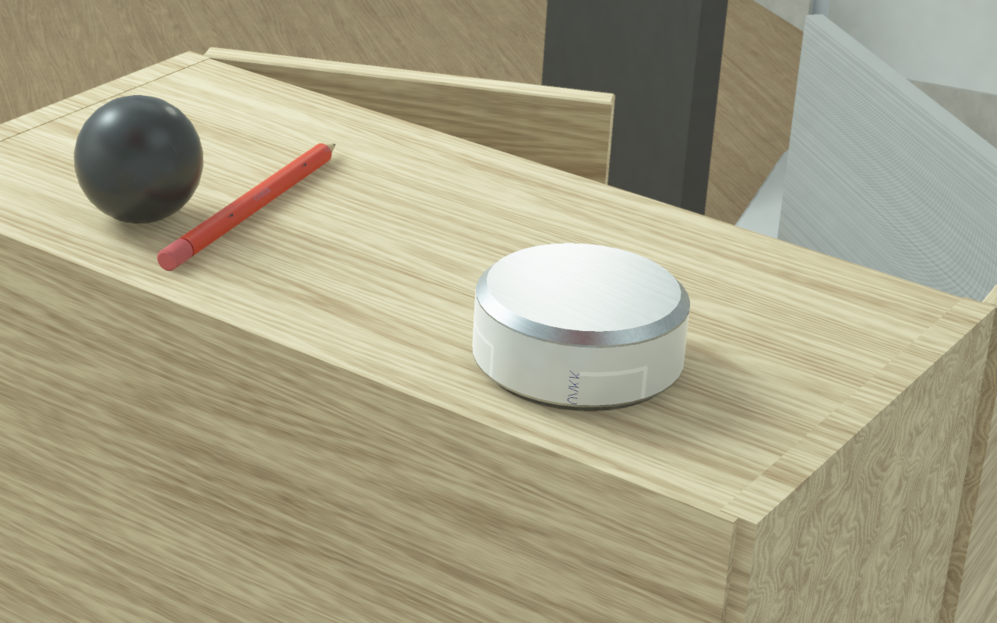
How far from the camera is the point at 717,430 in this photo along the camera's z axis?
2.676ft

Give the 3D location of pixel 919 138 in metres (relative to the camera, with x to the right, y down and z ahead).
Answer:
(0.421, -0.173, 2.129)

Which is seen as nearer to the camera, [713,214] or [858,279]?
[858,279]

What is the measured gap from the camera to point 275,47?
5413 millimetres

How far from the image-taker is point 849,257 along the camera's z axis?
230.0 centimetres

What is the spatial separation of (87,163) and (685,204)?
8.488 ft

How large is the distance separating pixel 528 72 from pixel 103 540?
4.445 meters

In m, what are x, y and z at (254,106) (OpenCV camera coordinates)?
(-0.124, -0.104, 1.080)

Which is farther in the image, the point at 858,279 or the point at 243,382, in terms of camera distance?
the point at 858,279

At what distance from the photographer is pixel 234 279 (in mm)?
906

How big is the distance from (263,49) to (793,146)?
3.164 metres

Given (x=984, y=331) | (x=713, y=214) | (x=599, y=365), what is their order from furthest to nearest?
(x=713, y=214) > (x=984, y=331) > (x=599, y=365)

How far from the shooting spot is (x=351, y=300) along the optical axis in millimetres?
895

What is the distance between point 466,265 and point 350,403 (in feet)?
0.362

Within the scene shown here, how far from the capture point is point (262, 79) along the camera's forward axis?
111.3 cm

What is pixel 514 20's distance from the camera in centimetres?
569.1

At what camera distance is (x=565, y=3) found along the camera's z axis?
389.4 centimetres
